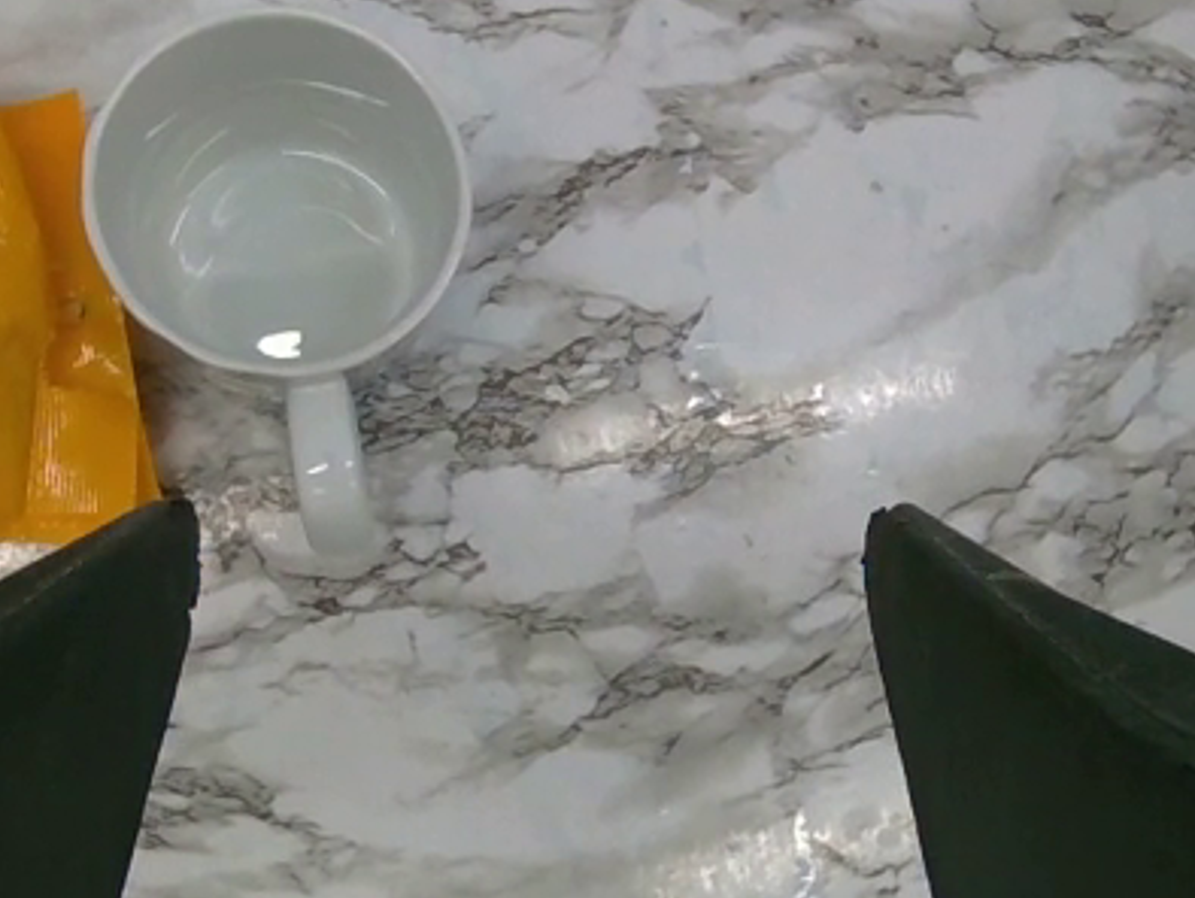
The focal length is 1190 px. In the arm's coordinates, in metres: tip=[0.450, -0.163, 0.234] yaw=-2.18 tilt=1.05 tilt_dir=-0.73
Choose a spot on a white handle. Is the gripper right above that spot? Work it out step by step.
White handle: at (344, 535)
Spot straight below the gripper: (407, 561)
Error right in the picture ≈ -0.020 m
Error up in the picture ≈ 0.004 m
Picture right, in the arm's axes = (cos(yaw), sin(yaw)) = (cos(-2.18), sin(-2.18)) = (-0.572, -0.820)
Picture up, in the arm's axes = (-sin(yaw), cos(yaw)) = (0.820, -0.572)
Move = error right × picture right + error up × picture up = -0.020 × (-0.572, -0.820) + 0.004 × (0.820, -0.572) = (0.015, 0.014) m
Target = tip + move = (0.450, -0.163) + (0.015, 0.014) = (0.465, -0.149) m
Length of the move = √(0.015² + 0.014²) = 0.021 m
Lined up (within 0.02 m)? 0.021 ≥ 0.02, so no
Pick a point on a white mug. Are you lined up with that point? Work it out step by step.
White mug: at (277, 177)
Spot straight below the gripper: (407, 561)
Error right in the picture ≈ -0.042 m
Error up in the picture ≈ 0.115 m
Picture right, in the arm's axes = (cos(yaw), sin(yaw)) = (cos(-2.18), sin(-2.18)) = (-0.572, -0.820)
Picture up, in the arm's axes = (-sin(yaw), cos(yaw)) = (0.820, -0.572)
Move = error right × picture right + error up × picture up = -0.042 × (-0.572, -0.820) + 0.115 × (0.820, -0.572) = (0.118, -0.031) m
Target = tip + move = (0.450, -0.163) + (0.118, -0.031) = (0.568, -0.194) m
Length of the move = √(0.118² + (-0.031)²) = 0.122 m
Lined up (within 0.02 m)? 0.122 ≥ 0.02, so no
